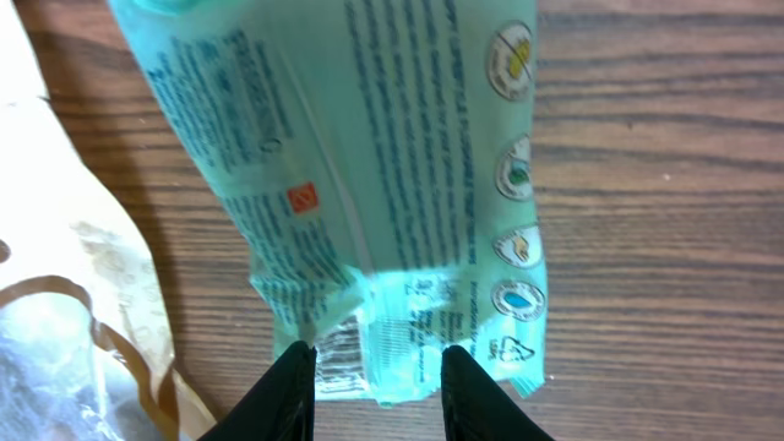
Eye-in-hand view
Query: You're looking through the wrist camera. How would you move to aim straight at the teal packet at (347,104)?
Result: 9 mm to the left, then 58 mm up
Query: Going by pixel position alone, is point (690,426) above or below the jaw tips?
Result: below
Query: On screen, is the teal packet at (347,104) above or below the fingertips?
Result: above
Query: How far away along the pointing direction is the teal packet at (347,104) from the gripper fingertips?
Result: ~19 mm
